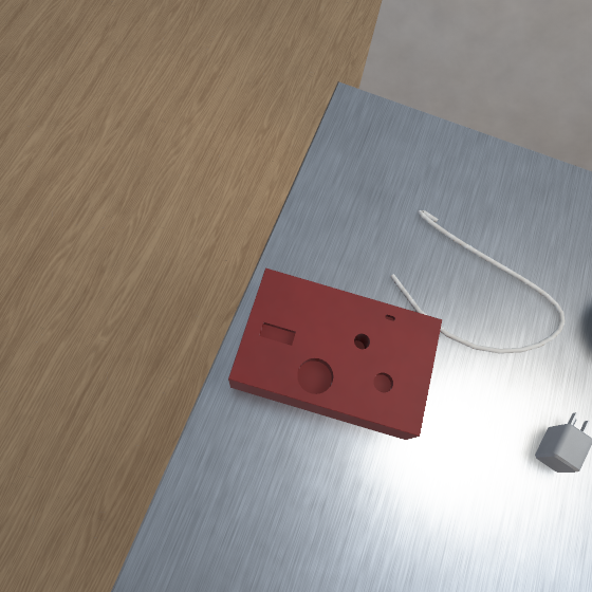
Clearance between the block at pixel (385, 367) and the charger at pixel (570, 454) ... 122 mm
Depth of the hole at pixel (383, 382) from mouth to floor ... 9 mm
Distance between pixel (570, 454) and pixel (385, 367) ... 181 mm
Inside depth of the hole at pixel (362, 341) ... 25 mm
